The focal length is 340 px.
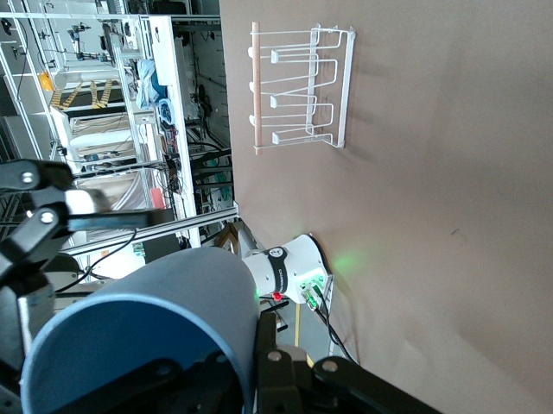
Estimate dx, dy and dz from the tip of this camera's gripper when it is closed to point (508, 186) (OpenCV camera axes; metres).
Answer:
(0.314, -0.088, 0.273)

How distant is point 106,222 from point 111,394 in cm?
24.5

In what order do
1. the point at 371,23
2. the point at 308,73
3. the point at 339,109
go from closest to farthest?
the point at 371,23
the point at 339,109
the point at 308,73

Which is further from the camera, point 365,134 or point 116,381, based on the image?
point 365,134

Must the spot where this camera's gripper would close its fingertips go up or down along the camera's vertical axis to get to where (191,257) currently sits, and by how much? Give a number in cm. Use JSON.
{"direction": "up", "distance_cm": 3.6}

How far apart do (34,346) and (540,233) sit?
0.512m

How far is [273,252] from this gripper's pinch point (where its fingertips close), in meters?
0.770

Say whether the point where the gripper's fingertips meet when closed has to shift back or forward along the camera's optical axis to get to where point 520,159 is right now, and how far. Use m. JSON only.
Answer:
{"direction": "forward", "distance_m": 0.253}

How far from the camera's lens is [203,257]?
0.165m

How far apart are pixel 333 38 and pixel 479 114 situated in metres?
0.360

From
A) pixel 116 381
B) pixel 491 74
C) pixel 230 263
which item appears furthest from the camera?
pixel 491 74

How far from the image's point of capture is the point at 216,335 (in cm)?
11.3

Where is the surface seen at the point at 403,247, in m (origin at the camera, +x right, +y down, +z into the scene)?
(0.239, 0.075, 0.641)

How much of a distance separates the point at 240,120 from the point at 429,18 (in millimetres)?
877

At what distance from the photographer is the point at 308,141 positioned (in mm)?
820

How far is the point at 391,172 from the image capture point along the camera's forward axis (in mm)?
625

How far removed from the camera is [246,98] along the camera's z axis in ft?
3.861

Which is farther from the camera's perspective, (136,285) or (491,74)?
(491,74)

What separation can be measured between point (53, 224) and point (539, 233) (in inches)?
21.50

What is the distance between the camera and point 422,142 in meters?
0.547

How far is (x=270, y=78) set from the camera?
948 mm

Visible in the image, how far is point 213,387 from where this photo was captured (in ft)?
0.311

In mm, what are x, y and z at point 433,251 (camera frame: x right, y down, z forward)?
(268, 75, 578)

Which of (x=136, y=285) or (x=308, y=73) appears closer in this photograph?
(x=136, y=285)

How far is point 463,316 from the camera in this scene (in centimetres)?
55.0

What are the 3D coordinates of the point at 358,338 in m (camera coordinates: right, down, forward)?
(0.207, 0.340, 0.869)

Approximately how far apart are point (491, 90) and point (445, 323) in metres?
0.391
